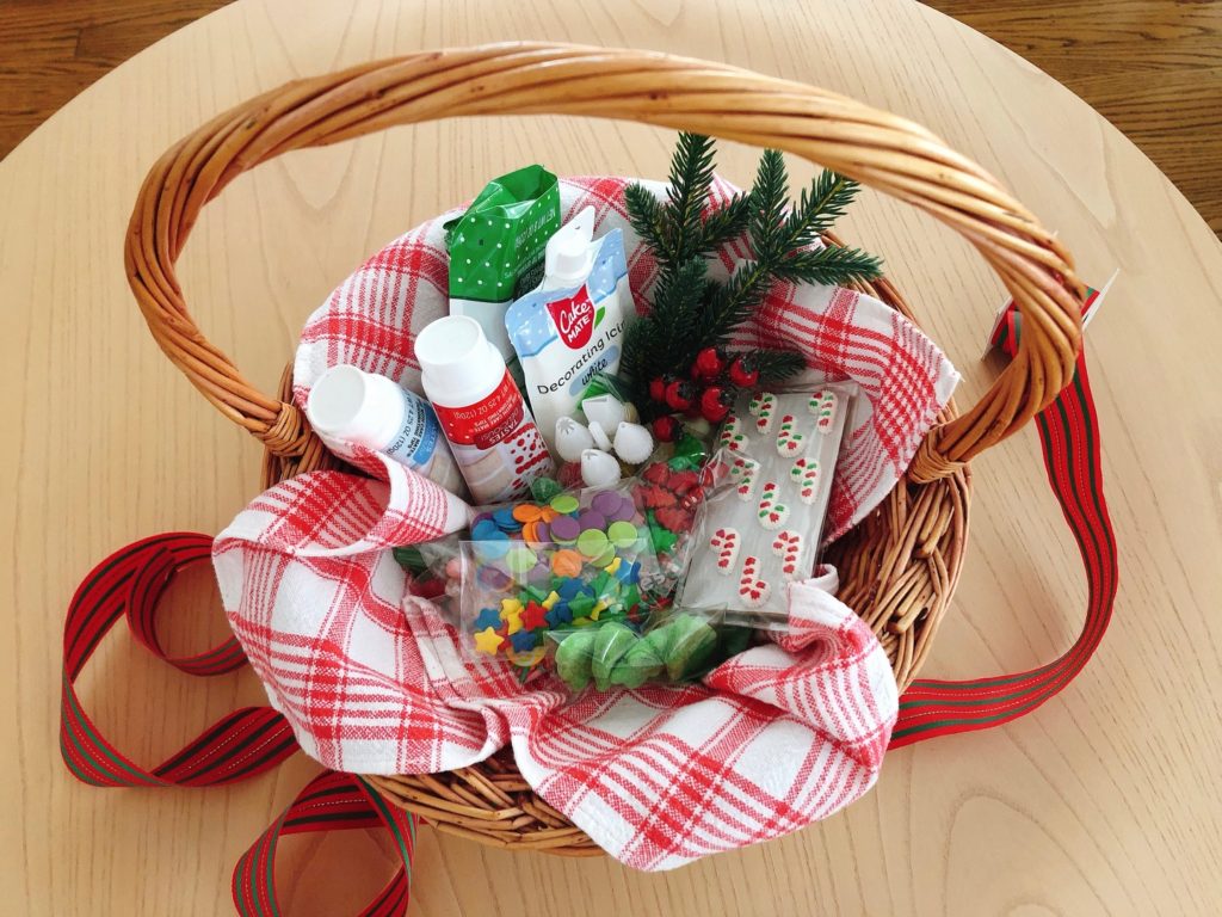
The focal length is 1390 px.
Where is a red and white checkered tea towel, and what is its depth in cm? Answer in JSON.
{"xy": [611, 742], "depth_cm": 65.2}
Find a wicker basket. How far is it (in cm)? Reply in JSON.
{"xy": [661, 96], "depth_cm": 52.2}
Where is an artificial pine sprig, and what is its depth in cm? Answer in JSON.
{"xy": [751, 283], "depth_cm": 68.7}
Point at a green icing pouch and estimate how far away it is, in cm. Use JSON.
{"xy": [501, 248], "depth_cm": 69.0}
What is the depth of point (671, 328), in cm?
70.3
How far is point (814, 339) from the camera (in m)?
0.71
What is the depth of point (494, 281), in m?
0.70
